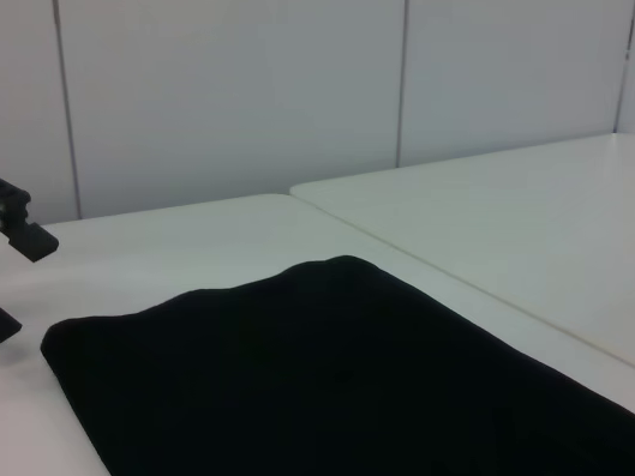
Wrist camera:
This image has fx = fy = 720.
The range from the camera to the shirt @ <352, 403> is 410 mm.
The range from the camera to the surface at <444, 414> is 401 mm.
The range from the camera to the surface at <225, 150> is 843 mm.
The range from the camera to the surface at <243, 396> is 415 mm.
The range from the camera to the surface at <507, 125> is 1023 mm.
The range from the camera to the surface at <223, 308> is 515 mm.
The surface at <259, 208> has a depth from the camera of 776 mm.
Measured from the camera, the surface at <217, 360> is 451 mm away.
